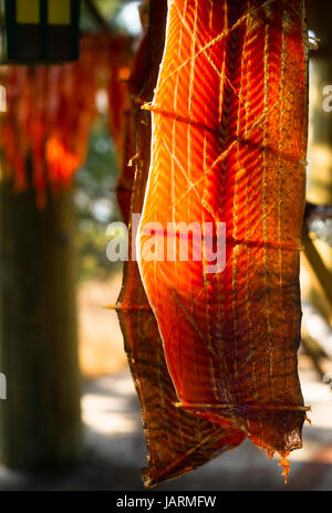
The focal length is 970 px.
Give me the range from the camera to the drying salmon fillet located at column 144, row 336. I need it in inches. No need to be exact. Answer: about 45 inches
